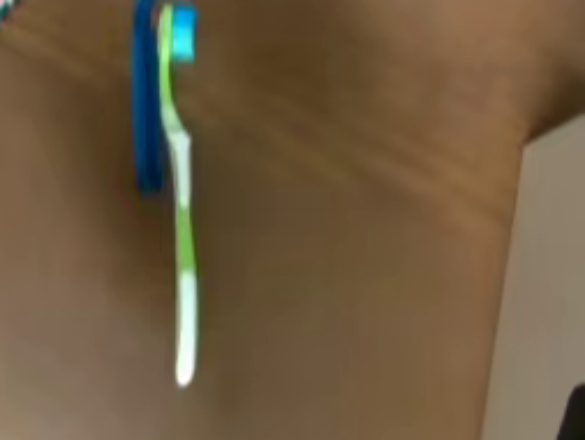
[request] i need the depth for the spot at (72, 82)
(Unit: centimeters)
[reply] It's 36.3 cm away.
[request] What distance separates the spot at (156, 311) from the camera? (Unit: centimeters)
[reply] I'd estimate 34.8 cm.
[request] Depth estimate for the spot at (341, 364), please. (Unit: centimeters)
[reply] Estimated at 36.5 cm.
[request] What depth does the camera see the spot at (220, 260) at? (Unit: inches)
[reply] It's 14.2 in away.
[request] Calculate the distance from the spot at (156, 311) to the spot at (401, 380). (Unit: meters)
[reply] I'd say 0.120 m.
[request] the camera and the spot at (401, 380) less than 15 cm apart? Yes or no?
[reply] no
